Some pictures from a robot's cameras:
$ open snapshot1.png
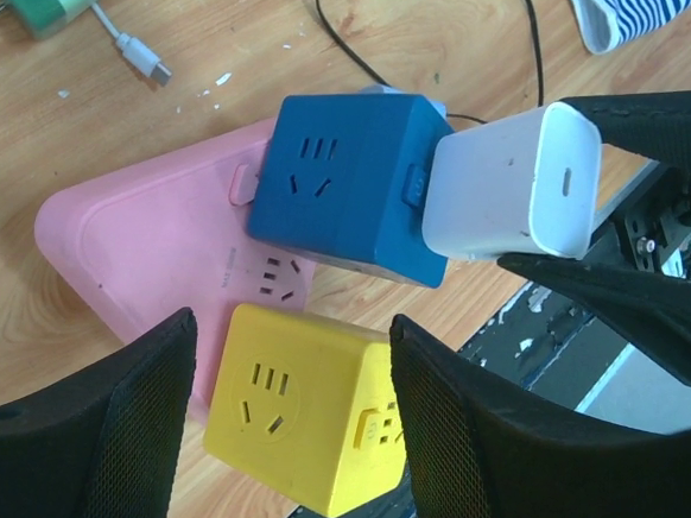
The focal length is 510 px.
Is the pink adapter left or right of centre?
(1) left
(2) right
1

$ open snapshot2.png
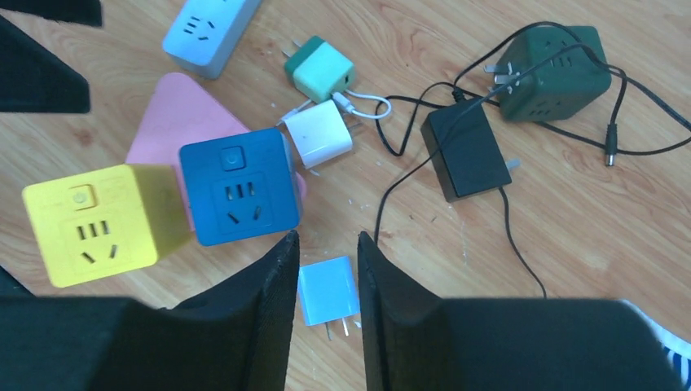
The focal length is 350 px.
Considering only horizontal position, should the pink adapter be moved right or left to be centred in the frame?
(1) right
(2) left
1

